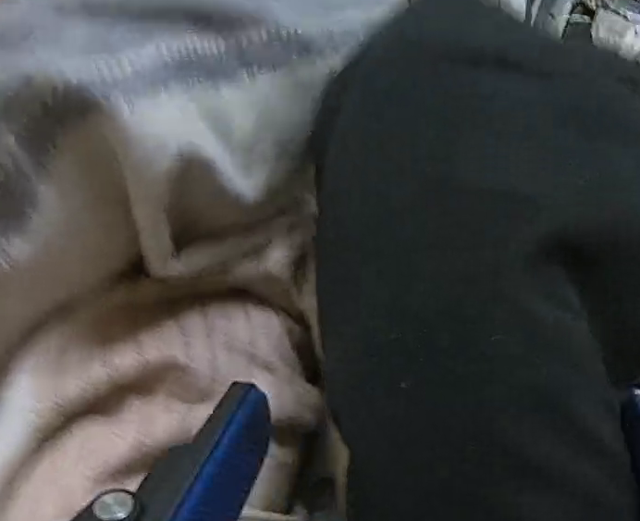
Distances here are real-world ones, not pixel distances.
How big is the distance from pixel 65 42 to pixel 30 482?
0.508 ft

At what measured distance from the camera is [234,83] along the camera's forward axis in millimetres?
248

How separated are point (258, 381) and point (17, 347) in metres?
0.106

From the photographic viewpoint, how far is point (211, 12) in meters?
0.247

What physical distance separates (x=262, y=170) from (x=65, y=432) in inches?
5.87

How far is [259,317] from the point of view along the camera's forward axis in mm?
282

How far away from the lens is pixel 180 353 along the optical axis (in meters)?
0.230

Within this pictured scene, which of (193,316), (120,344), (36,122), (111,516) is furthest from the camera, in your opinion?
(193,316)

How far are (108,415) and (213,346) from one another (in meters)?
0.066

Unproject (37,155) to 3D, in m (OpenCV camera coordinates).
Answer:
(-0.101, -0.034, 0.179)

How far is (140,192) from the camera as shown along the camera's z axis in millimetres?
202

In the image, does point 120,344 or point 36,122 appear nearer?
point 36,122

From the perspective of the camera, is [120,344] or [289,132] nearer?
[120,344]

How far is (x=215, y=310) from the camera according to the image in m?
0.265

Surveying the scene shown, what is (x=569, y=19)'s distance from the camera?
8.147 feet

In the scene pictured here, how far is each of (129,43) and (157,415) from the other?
0.470 ft

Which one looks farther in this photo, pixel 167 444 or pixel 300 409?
pixel 300 409

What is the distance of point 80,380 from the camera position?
0.634 feet

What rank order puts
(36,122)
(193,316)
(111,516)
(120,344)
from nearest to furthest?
(111,516)
(36,122)
(120,344)
(193,316)

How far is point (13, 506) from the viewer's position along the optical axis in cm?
15.2

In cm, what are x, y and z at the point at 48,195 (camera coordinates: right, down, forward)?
(-9.9, -2.1, 18.6)

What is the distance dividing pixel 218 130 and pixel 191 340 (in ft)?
0.298

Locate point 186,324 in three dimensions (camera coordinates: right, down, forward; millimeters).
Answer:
(-60, 28, 246)
